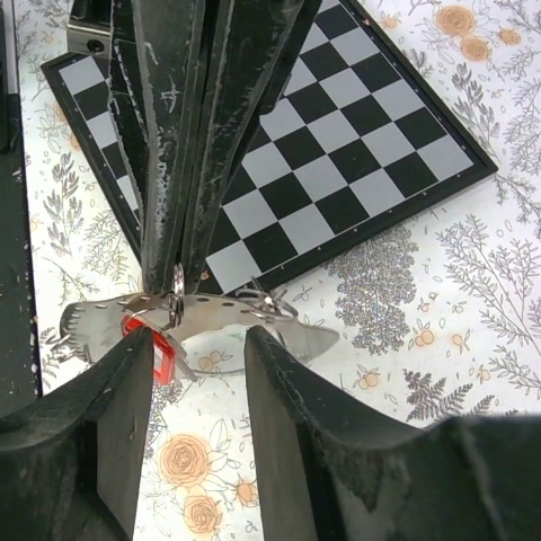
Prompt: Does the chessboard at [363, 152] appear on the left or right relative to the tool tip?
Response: Right.

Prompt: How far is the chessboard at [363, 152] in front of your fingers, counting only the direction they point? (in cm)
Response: 28.4 cm.

